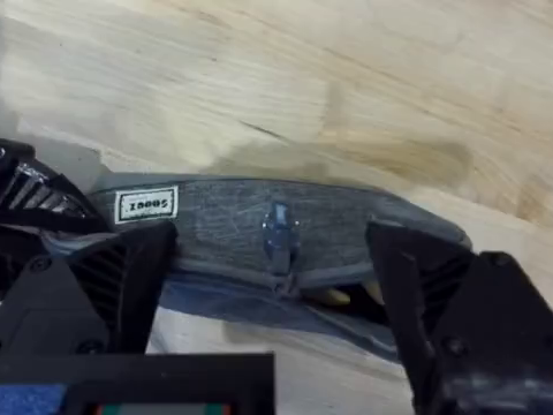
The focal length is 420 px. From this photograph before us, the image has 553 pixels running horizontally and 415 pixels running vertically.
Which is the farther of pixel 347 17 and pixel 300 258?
pixel 347 17

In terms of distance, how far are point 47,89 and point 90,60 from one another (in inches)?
1.36

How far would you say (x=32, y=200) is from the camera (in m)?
0.21

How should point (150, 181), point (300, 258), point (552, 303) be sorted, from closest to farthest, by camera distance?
point (300, 258) < point (150, 181) < point (552, 303)

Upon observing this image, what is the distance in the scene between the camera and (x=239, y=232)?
232 mm

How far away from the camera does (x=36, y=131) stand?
0.28 meters

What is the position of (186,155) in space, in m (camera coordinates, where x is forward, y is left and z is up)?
(0.283, 0.061, 0.035)

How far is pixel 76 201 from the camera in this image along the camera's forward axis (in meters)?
0.22

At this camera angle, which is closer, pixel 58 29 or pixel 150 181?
pixel 150 181

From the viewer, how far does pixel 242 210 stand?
0.24m

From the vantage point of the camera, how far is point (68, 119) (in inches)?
10.99

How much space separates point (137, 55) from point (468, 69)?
0.22 metres

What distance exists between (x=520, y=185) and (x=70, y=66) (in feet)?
1.03

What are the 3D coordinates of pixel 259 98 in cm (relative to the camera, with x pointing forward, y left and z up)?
(28.3, 1.1, 7.3)

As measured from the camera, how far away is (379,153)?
0.29 m

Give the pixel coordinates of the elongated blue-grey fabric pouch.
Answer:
(274, 232)

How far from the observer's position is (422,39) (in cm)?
28.5

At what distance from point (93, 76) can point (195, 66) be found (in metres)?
0.07
